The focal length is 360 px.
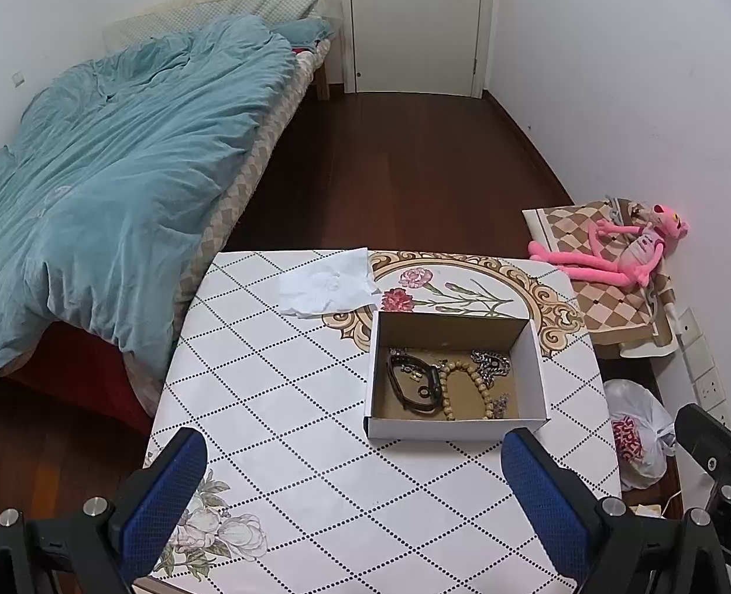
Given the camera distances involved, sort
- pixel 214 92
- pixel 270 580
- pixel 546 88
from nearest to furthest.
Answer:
1. pixel 270 580
2. pixel 214 92
3. pixel 546 88

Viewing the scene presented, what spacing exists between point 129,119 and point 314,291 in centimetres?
82.3

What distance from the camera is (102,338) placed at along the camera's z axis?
0.384 metres

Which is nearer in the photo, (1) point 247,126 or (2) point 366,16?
(1) point 247,126

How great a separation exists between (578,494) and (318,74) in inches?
94.82

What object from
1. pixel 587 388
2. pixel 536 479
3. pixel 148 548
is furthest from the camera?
pixel 587 388

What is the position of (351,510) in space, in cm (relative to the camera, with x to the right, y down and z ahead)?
(-1.3, 21.4, 31.6)

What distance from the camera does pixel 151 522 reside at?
0.214ft

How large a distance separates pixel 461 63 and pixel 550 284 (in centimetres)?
215.4

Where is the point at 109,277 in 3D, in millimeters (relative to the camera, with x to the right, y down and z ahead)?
(-323, -32, 372)

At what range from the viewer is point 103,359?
17.45 inches

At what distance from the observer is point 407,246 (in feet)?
3.958

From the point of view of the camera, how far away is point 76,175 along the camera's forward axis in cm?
60.9

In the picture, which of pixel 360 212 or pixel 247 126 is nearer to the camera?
pixel 247 126

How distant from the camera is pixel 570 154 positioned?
1232mm

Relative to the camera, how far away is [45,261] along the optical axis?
0.325m

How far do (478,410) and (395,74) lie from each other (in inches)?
92.21

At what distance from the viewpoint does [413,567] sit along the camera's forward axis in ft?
0.906

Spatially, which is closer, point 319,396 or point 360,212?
point 319,396

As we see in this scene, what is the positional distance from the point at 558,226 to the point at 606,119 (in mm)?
511

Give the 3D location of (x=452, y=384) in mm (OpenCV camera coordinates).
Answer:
(102, 101, 402)

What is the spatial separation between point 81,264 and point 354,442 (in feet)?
1.330

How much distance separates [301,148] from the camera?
166.3cm
